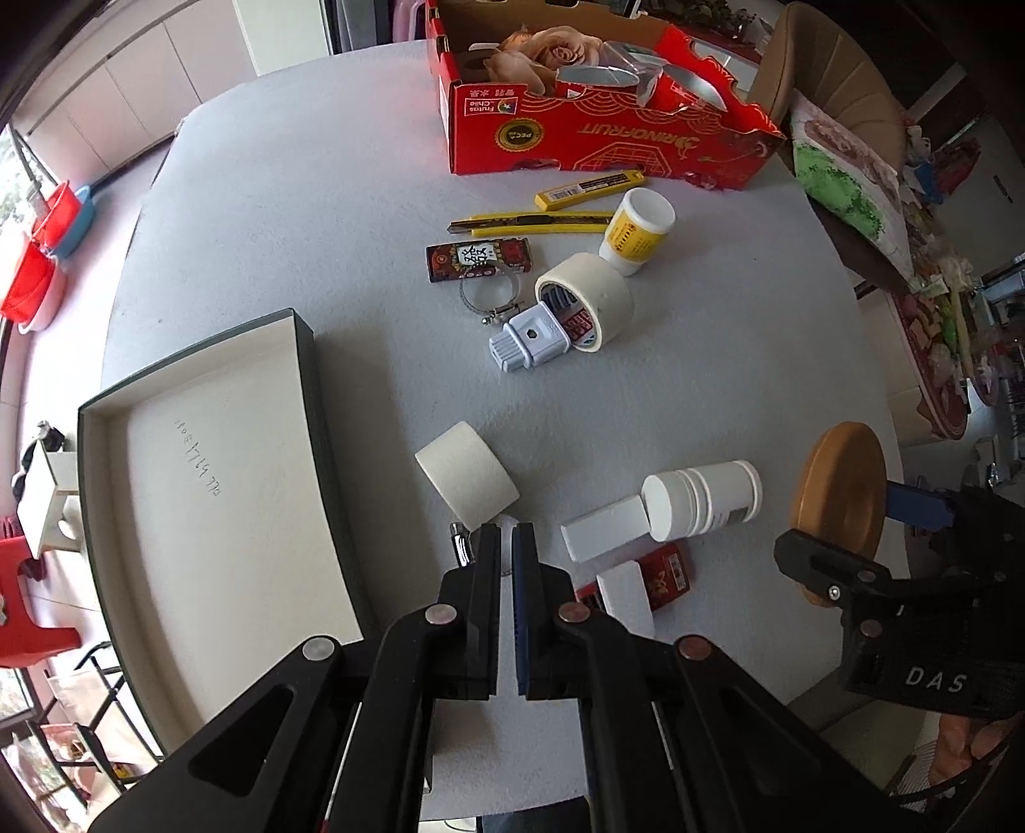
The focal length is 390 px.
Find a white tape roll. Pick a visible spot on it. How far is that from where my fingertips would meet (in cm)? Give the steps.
Where the fingertips would meet: pixel (502, 540), depth: about 13.1 cm
White tape roll: pixel (468, 478), depth: about 16.9 cm
Forward = object depth - fingertip depth = 16.9 - 13.1 = 3.8 cm
Right of the fingertips: about -1.5 cm
Down from the fingertips: about -1.7 cm
Straight-line distance = sqrt(forward^2 + right^2 + down^2) = sqrt(3.8^2 + (-1.5)^2 + (-1.7)^2) = 4.4 cm
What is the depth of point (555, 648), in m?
0.069
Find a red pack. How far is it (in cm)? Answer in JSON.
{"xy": [667, 571], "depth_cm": 20.9}
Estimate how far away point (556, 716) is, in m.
0.195
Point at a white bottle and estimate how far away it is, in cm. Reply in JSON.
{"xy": [702, 497], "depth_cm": 18.9}
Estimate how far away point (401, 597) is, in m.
0.198
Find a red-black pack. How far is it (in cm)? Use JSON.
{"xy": [478, 258], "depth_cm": 22.2}
